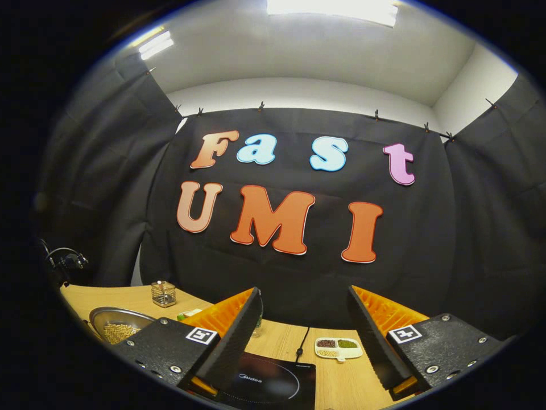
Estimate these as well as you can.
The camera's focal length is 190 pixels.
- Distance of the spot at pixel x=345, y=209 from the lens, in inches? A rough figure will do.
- I'd estimate 28 inches.
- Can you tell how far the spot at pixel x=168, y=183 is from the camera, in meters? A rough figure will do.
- Its depth is about 0.94 meters.
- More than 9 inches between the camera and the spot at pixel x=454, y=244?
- Yes.
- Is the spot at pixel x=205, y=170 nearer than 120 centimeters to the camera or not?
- Yes.
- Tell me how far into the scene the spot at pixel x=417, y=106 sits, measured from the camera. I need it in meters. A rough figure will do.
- 1.70 meters from the camera.
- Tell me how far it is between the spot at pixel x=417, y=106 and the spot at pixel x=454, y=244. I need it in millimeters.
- approx 2660 millimeters
